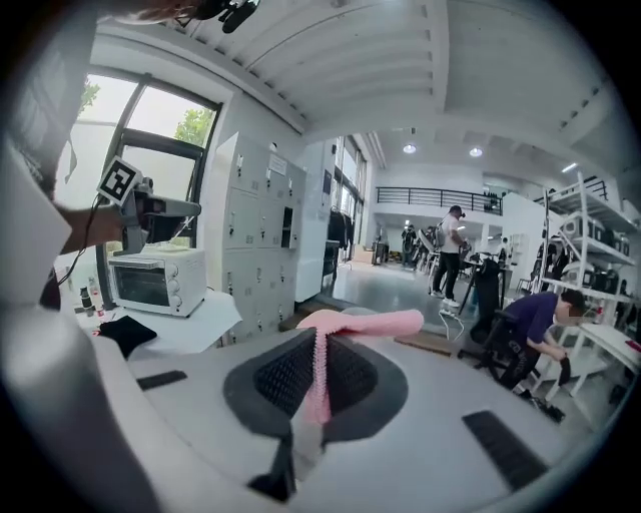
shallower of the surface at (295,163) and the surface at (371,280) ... the surface at (295,163)
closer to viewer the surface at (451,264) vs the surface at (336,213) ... the surface at (451,264)
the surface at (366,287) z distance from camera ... 2.7 meters
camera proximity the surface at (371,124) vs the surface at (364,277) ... the surface at (371,124)
